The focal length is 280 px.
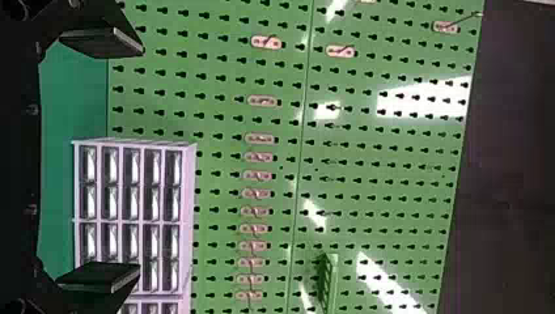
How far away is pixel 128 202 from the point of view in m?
0.587

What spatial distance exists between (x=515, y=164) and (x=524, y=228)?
241 mm

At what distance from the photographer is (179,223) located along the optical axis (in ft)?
1.971

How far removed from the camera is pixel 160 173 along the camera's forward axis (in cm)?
58.1

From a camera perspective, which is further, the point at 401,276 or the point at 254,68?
the point at 401,276

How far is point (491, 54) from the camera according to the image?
0.880 metres

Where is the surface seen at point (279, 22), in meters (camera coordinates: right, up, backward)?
(0.007, 0.352, -0.728)

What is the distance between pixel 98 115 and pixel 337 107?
59.8cm

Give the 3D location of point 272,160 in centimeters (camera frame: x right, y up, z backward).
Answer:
(-1.0, -0.3, -77.6)

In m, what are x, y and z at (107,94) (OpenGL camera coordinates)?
(-0.414, 0.158, -0.689)

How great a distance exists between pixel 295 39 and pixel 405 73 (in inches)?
12.75

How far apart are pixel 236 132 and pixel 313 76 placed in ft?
0.836

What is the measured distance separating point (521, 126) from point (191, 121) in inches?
41.42

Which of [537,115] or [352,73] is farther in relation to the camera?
[537,115]

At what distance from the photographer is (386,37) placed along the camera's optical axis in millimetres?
769

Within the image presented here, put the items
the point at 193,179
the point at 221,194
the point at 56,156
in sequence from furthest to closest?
1. the point at 221,194
2. the point at 193,179
3. the point at 56,156

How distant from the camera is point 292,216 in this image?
795 millimetres

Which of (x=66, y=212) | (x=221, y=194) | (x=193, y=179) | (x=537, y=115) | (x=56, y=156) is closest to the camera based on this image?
(x=56, y=156)

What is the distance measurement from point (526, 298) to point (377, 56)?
1.059 metres

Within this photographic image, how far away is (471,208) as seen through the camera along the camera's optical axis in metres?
0.951

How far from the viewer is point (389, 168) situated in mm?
819

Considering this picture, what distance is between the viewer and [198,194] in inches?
29.61
